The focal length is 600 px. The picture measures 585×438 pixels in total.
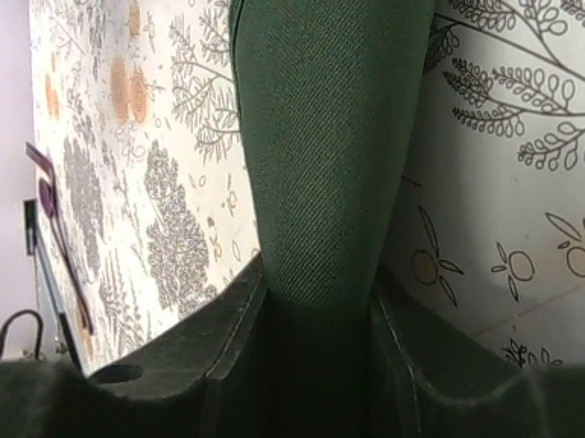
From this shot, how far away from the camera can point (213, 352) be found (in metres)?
0.09

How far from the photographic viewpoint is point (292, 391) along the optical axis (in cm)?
12.1

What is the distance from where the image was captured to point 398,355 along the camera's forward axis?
0.08 m

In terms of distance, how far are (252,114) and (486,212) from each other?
0.05 m

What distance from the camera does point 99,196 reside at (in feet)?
1.42

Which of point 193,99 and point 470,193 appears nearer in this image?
point 470,193

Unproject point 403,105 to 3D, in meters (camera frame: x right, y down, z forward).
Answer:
(0.020, -0.021, 0.108)

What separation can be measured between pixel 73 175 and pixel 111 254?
5.12 inches

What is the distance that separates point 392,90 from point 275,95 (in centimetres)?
2.1

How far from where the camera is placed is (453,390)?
65 millimetres

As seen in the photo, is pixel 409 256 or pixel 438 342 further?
pixel 409 256

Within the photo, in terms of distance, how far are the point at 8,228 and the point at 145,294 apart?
0.58 metres

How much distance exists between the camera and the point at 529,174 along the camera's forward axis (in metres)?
0.10

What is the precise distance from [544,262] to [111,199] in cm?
33.9

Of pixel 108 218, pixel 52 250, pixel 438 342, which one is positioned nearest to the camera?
pixel 438 342

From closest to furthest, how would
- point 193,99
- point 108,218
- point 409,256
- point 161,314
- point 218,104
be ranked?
point 409,256
point 218,104
point 193,99
point 161,314
point 108,218

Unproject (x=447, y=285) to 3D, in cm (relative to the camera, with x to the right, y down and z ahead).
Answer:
(3.4, 1.4, 12.8)

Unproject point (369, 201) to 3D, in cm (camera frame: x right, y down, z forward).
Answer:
(1.4, -0.3, 11.1)

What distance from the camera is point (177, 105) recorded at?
265 millimetres

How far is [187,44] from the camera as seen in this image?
0.24 m

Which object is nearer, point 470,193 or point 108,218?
point 470,193

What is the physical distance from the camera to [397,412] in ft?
0.25

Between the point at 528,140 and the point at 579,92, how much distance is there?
0.01 m
